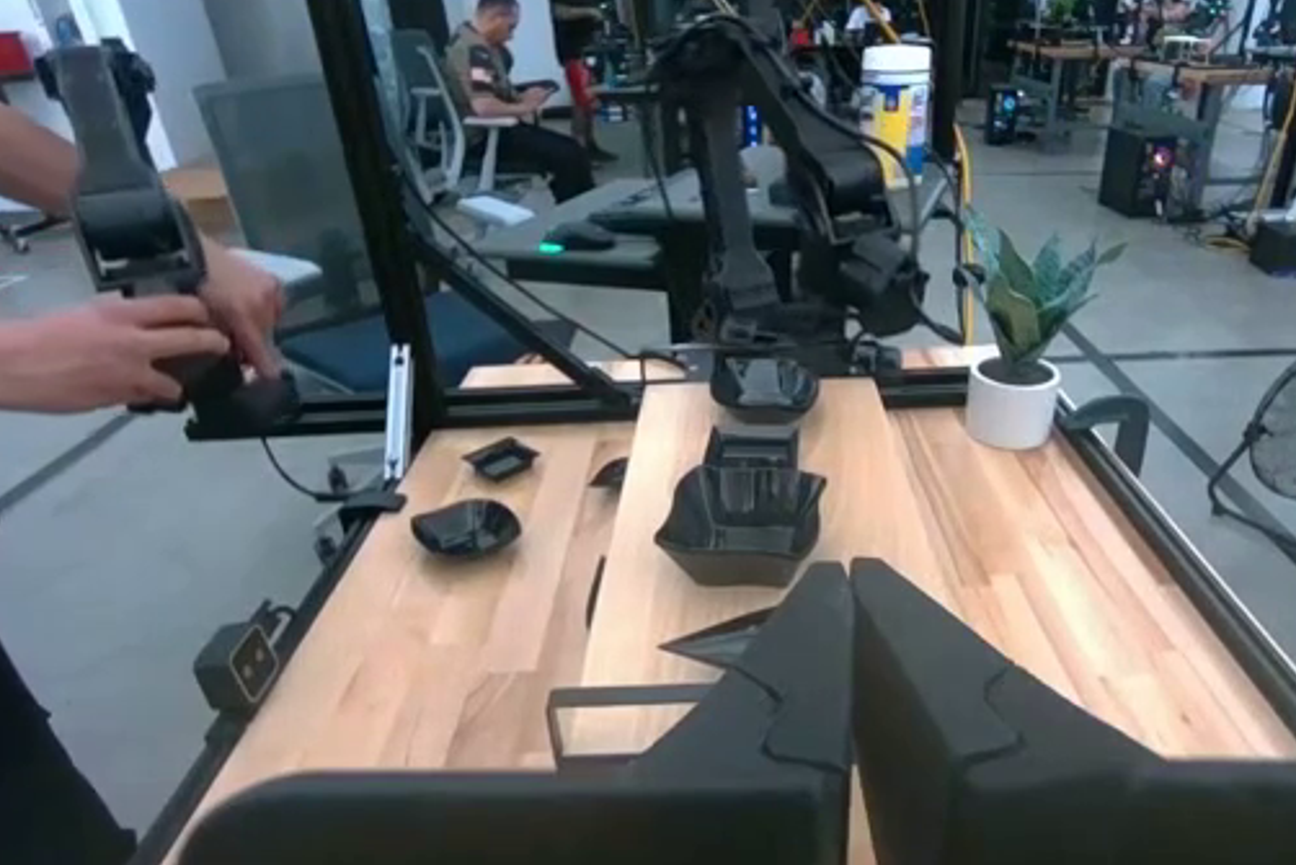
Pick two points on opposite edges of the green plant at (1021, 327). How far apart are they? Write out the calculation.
Actual size ≈ 14.3 cm
Opposite edges: (1008, 383), (1039, 252)
Apparent size = √((1039 - 1008)² + (383 - 252)²) = 135 px
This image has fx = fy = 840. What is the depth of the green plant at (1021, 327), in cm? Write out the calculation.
Distance = focal length · actual size / apparent size = 840 · 14.3 / 135 = 89.0 cm
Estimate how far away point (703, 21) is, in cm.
78.2
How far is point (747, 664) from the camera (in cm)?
7.4
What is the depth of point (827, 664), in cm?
7.5
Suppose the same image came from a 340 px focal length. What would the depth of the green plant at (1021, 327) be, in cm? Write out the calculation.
Distance = focal length · actual size / apparent size = 340 · 14.3 / 135 = 36.0 cm
